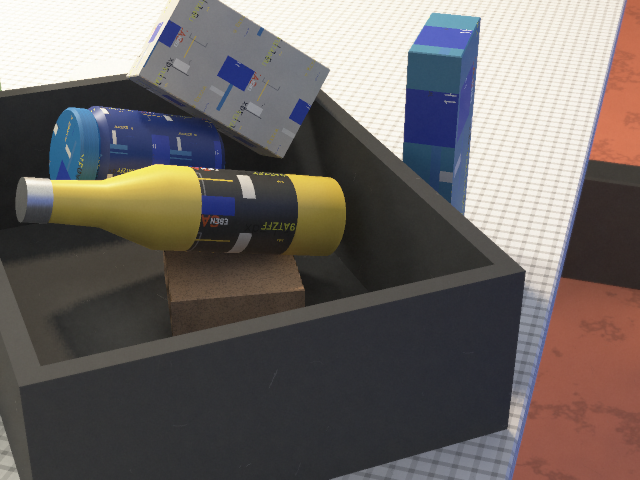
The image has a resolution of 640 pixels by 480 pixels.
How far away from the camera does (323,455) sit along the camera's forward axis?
2.263ft

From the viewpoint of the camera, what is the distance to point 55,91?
0.925 meters

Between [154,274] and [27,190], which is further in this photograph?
[154,274]

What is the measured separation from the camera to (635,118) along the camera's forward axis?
114.71 inches

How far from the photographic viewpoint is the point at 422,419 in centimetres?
71.0

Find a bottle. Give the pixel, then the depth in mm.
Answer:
(197, 209), 786 mm

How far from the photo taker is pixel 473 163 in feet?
3.578

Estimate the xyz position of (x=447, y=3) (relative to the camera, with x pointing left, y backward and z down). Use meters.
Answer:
(-0.168, -1.511, -0.311)

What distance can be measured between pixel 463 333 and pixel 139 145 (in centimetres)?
27.9

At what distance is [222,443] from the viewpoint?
65.3cm

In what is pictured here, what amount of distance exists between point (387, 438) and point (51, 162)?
1.090 ft

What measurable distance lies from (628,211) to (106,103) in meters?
1.394

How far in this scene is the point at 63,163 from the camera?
0.827 m

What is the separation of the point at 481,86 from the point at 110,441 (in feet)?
2.477

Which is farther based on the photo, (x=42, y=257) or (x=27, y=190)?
(x=42, y=257)

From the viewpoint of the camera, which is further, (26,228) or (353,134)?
(26,228)

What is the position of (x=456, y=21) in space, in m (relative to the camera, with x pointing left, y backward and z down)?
(-0.102, -0.856, -0.163)

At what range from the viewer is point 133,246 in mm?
940
